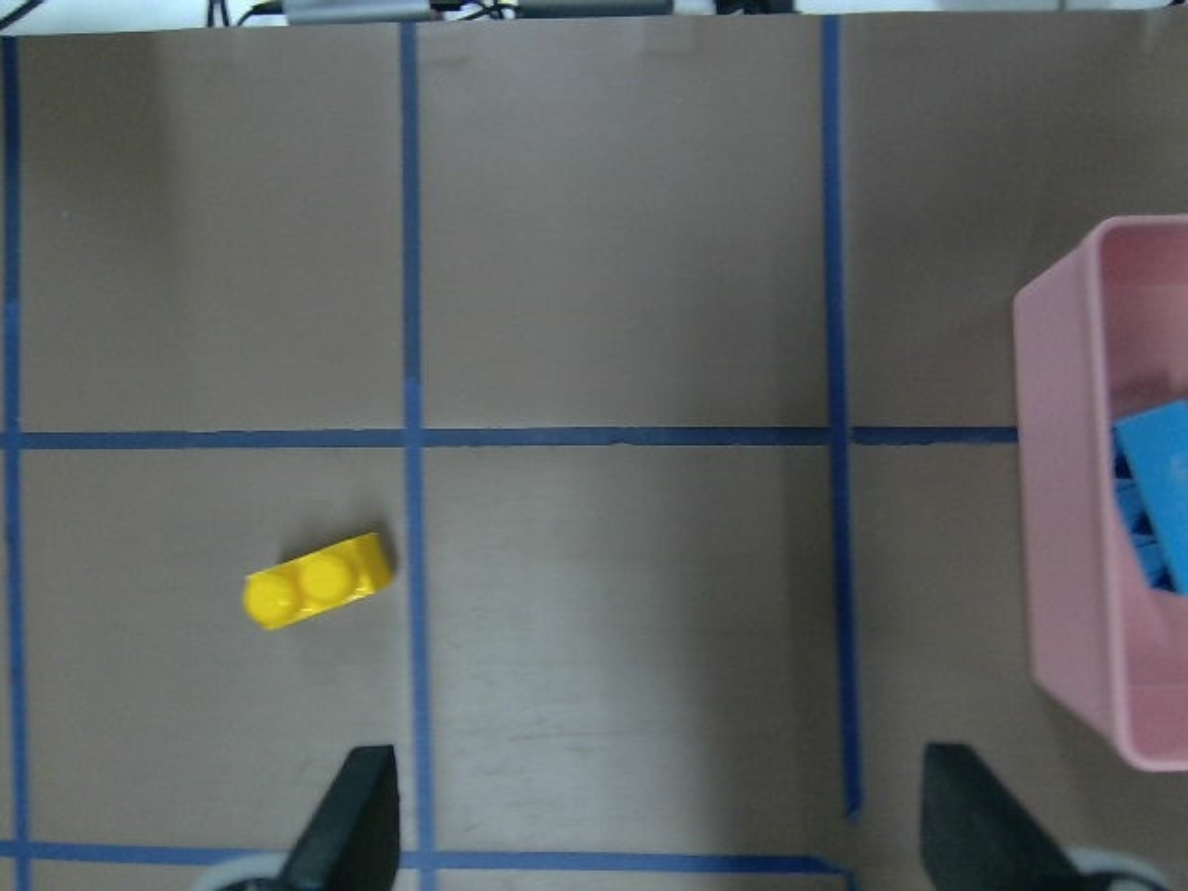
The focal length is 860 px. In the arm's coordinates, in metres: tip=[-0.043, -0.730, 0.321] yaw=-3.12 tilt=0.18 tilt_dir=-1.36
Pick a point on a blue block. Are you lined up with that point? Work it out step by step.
Blue block: pixel (1153, 437)
Spot straight below the gripper: (647, 589)
Gap right in the picture ≈ 0.259 m
Gap up in the picture ≈ 0.077 m
Picture right, in the arm's axes = (cos(yaw), sin(yaw)) = (cos(-3.12), sin(-3.12)) = (-1.000, -0.022)
Picture up, in the arm's axes = (-sin(yaw), cos(yaw)) = (0.022, -1.000)
Move = gap right × picture right + gap up × picture up = 0.259 × (-1.000, -0.022) + 0.077 × (0.022, -1.000) = (-0.257, -0.083) m
New position = tip + move = (-0.043, -0.730) + (-0.257, -0.083) = (-0.300, -0.813) m
Length of the move = √((-0.257)² + (-0.083)²) = 0.270 m
Lined up (within 0.02 m)? 0.270 ≥ 0.02, so no
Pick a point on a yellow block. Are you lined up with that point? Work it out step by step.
Yellow block: pixel (348, 570)
Spot straight below the gripper: (647, 589)
Gap right in the picture ≈ -0.155 m
Gap up in the picture ≈ 0.016 m
Picture right, in the arm's axes = (cos(yaw), sin(yaw)) = (cos(-3.12), sin(-3.12)) = (-1.000, -0.022)
Picture up, in the arm's axes = (-sin(yaw), cos(yaw)) = (0.022, -1.000)
Move = gap right × picture right + gap up × picture up = -0.155 × (-1.000, -0.022) + 0.016 × (0.022, -1.000) = (0.155, -0.013) m
New position = tip + move = (-0.043, -0.730) + (0.155, -0.013) = (0.112, -0.743) m
Length of the move = √(0.155² + (-0.013)²) = 0.156 m
Lined up (within 0.02 m)? 0.156 ≥ 0.02, so no
